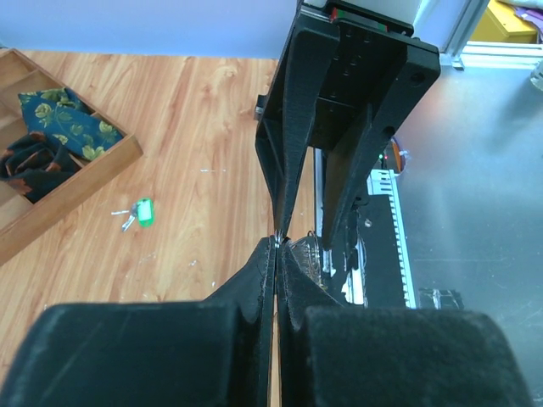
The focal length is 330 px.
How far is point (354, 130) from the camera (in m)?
0.21
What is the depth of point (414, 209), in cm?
51.1
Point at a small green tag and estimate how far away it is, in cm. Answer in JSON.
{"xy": [146, 211], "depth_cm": 49.4}
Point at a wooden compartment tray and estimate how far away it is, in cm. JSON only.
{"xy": [25, 220], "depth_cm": 44.4}
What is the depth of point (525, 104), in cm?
63.3
